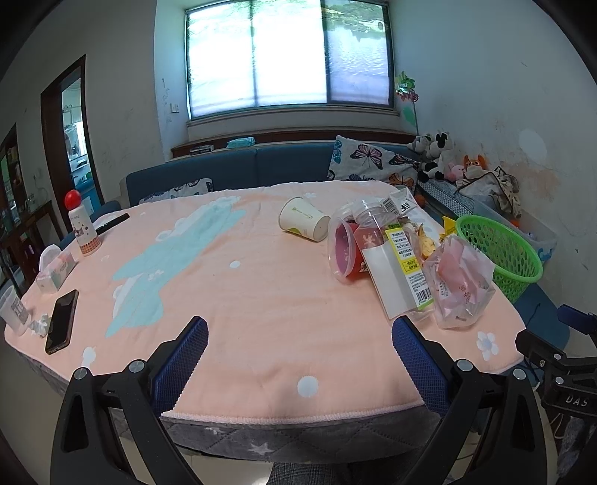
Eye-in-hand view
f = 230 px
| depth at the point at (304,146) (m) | 1.35 |
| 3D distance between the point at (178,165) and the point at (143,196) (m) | 0.37 |
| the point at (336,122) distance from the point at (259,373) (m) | 2.16 |
